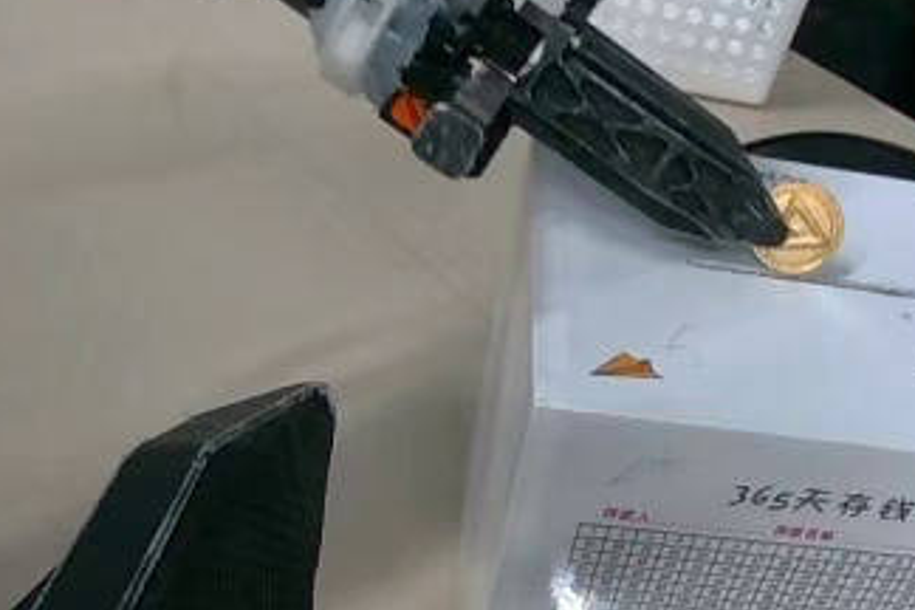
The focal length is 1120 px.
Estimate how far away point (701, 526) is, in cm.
25.5
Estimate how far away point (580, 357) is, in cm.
24.3
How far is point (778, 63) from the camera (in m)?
0.639
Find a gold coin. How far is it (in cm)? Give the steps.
Location: (800, 227)
Opposite edges: (793, 274), (815, 184)
Span in the image = √((815 − 793)² + (274 − 184)²) = 93 px
True span ≈ 2.4 cm
Depth = focal length × true span / span in the image = 1120 × 2.4 / 93 = 28.9 cm
